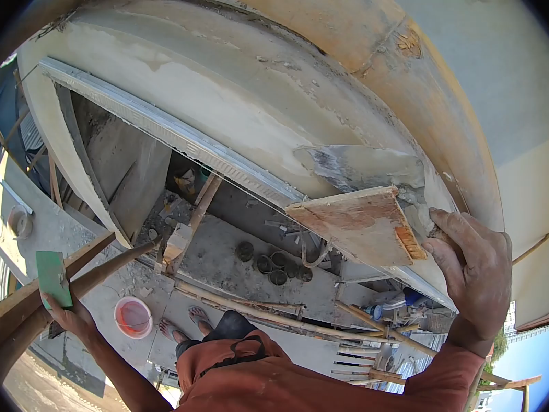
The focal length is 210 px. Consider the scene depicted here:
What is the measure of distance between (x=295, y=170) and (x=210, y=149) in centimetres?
10.2

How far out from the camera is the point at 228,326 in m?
0.725

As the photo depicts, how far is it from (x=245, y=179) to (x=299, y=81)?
14.4cm

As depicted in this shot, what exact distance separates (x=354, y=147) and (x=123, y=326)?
131.4 centimetres

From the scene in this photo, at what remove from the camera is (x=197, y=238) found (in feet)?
7.684

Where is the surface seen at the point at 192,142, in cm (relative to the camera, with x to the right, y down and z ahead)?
(-9.3, -7.2, 22.1)

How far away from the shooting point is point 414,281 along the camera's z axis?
1.389ft

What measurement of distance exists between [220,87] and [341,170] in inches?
5.86

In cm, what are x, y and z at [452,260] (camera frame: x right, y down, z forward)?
(17.0, 5.0, 14.4)

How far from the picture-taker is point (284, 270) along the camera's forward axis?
2.509 meters

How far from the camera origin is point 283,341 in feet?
4.486

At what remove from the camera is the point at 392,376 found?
1393 mm

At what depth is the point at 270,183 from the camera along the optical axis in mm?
260

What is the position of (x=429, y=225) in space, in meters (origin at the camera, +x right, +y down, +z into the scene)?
(0.160, 0.019, 0.174)

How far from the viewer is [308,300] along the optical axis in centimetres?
275.2

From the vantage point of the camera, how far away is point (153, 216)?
6.732 feet

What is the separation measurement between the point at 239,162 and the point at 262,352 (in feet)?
1.420
